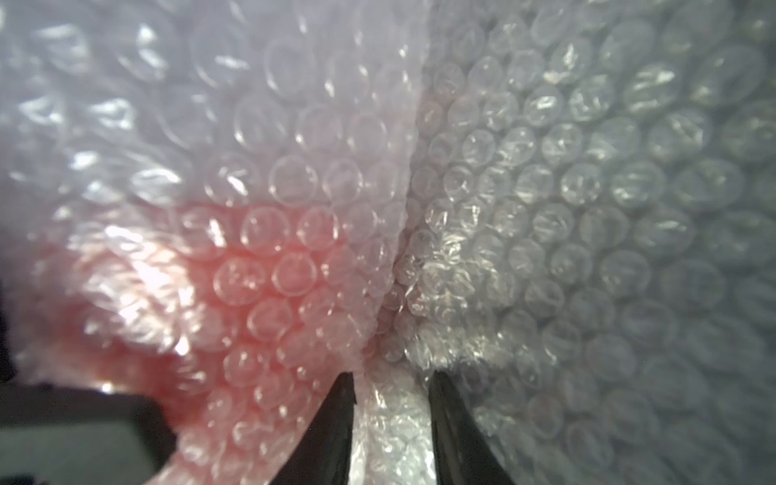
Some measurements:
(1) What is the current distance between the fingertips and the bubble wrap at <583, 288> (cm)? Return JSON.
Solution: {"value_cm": 6.7}
